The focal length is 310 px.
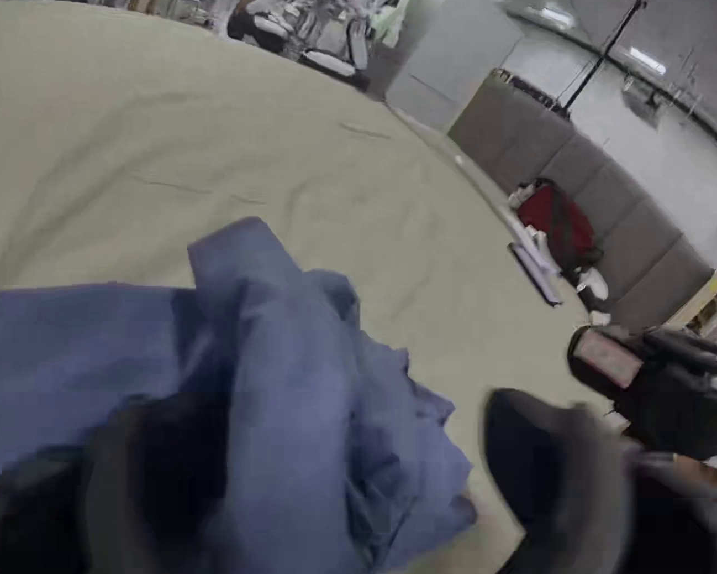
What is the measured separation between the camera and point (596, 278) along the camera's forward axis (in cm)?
70.9

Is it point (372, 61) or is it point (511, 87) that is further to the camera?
point (372, 61)

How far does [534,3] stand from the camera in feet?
16.076

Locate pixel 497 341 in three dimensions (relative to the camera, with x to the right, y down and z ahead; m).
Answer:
(0.158, 0.065, 0.334)

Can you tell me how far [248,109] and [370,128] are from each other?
0.329m

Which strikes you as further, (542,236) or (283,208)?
(542,236)

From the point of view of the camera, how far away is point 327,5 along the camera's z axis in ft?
8.268

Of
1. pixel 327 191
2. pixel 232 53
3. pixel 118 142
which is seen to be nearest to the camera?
pixel 118 142

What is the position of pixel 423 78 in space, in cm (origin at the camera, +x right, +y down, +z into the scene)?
(69.0, -213.4, 271.7)

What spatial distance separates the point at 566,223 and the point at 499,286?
514 mm

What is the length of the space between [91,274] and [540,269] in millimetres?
740

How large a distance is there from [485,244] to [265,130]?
404 mm

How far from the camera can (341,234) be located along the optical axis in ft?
0.977

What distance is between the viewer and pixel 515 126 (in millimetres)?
961

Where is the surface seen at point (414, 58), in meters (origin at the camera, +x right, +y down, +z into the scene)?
(0.568, -2.241, 2.522)

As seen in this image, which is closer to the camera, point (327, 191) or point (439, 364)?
point (439, 364)

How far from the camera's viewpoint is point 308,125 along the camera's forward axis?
0.450m

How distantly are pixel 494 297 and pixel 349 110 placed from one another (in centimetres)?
53.3

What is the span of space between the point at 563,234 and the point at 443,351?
27.89 inches

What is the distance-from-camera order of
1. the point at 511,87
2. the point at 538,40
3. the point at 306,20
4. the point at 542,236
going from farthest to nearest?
the point at 538,40 > the point at 306,20 > the point at 511,87 > the point at 542,236

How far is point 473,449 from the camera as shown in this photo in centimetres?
21.4

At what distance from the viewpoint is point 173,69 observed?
0.348 metres

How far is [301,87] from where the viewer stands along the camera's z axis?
23.65 inches
